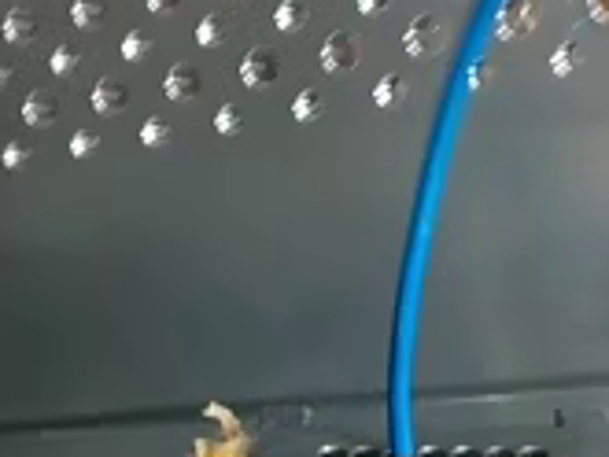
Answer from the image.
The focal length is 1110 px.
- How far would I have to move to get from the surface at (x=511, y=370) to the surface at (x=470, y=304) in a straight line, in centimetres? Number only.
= 1.7
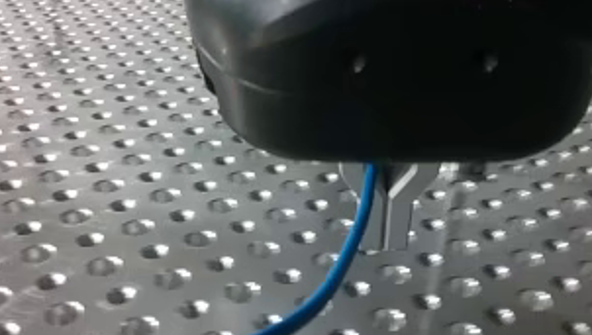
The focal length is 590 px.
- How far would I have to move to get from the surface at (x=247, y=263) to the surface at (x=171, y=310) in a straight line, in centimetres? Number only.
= 2.8
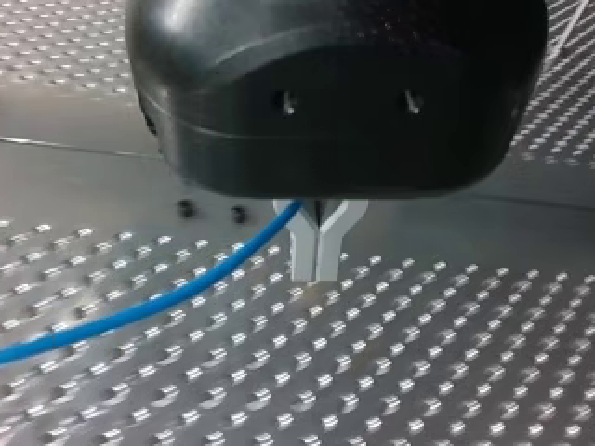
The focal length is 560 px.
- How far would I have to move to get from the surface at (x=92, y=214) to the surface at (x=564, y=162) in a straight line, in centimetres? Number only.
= 35.5
